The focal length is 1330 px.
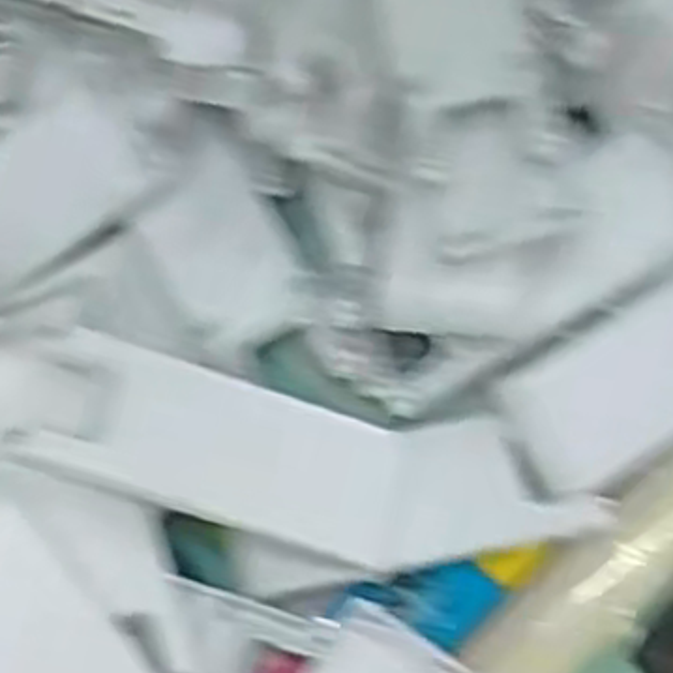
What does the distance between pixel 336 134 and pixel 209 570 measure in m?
0.125

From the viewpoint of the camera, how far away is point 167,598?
0.336m

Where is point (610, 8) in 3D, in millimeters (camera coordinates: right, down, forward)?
(74, -88, 382)

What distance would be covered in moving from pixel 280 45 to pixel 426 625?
0.161 meters

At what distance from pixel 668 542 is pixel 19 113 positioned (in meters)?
0.218

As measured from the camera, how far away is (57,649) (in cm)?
32.2

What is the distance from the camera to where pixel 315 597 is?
1.165 feet

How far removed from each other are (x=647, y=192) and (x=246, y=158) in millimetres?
113

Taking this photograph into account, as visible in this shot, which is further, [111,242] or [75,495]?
[111,242]

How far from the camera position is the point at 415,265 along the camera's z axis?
0.375 m

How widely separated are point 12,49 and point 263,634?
18.4 cm

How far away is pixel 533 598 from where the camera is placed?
0.361 meters

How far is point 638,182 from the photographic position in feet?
1.234

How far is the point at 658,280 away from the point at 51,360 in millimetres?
167

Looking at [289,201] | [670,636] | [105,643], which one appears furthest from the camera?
[289,201]

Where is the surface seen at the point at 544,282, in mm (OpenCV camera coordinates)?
(56, -14, 374)

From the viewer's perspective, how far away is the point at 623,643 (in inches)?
14.13

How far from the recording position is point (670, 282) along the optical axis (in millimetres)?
380

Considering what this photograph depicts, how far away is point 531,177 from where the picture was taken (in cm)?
37.5

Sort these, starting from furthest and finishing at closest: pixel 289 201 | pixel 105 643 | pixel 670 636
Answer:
pixel 289 201 → pixel 670 636 → pixel 105 643

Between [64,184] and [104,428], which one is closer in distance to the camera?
[104,428]

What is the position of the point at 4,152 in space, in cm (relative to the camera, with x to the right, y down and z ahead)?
(-9.5, -5.2, 38.1)
